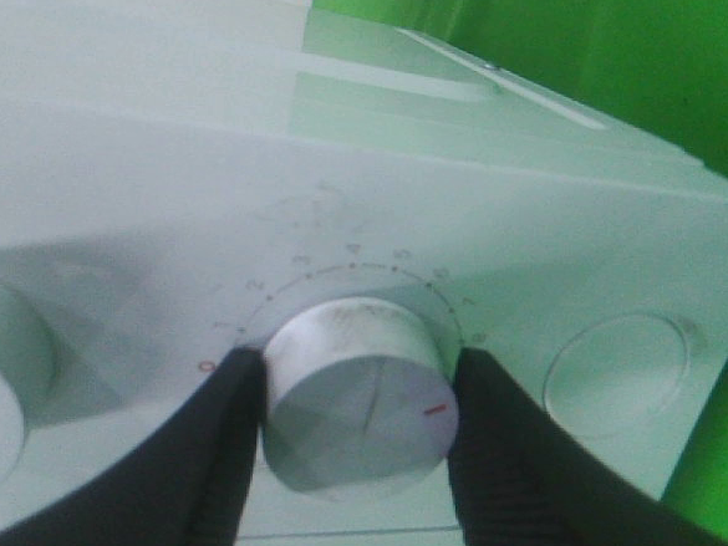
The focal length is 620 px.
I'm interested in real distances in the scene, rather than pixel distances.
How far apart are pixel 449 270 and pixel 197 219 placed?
48mm

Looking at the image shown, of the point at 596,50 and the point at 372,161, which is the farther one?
the point at 596,50

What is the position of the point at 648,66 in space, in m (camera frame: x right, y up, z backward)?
(0.097, 0.070, -0.212)

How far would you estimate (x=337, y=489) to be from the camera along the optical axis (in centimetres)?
11.8

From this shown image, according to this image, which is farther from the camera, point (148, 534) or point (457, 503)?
point (457, 503)

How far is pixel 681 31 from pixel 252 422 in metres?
0.185

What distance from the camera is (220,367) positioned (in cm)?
10.8

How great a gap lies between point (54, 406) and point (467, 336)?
0.081m

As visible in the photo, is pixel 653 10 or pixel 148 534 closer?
pixel 148 534

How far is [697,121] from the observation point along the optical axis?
0.188m

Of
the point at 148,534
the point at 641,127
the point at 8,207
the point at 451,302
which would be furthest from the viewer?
the point at 641,127

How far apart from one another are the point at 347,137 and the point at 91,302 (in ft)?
0.180

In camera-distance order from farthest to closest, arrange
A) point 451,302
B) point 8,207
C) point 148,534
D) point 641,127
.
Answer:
point 641,127, point 451,302, point 8,207, point 148,534

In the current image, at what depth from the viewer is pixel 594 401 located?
14.4 cm

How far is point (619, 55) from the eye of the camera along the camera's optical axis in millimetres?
228

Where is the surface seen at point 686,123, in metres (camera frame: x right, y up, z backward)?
(0.099, 0.046, -0.192)

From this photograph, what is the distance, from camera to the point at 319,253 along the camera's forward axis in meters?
0.114

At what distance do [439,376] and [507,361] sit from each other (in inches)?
1.13

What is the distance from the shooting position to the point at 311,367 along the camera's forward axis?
0.105m

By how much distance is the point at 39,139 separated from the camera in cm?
9.7

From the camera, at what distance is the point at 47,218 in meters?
0.103

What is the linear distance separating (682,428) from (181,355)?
0.119 meters

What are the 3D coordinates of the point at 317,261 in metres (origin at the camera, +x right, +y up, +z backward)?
(-0.008, 0.002, -0.114)
